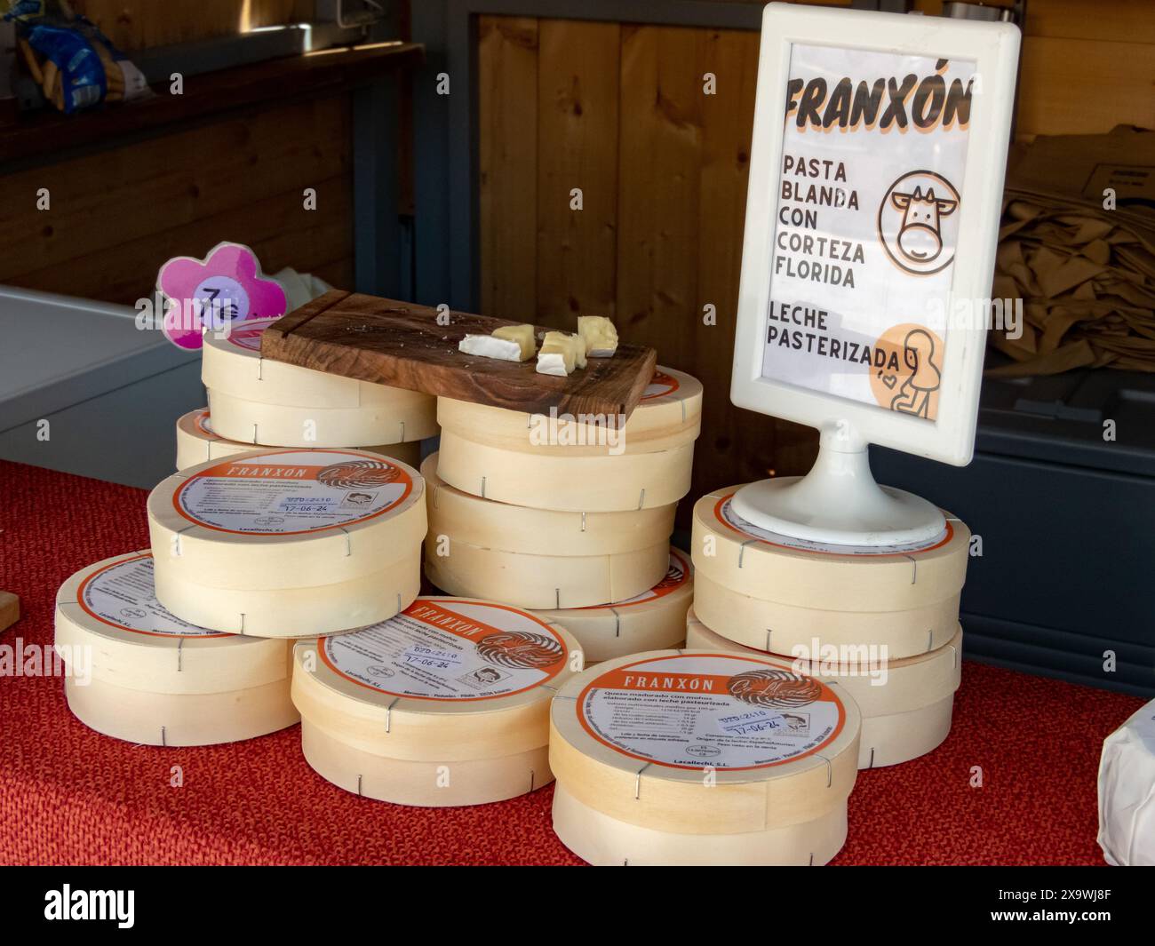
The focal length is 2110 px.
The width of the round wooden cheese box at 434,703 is 12 cm.
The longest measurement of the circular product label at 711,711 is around 11 cm.
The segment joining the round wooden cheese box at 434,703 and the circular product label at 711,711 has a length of 12 cm.
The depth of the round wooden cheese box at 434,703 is 92 cm.
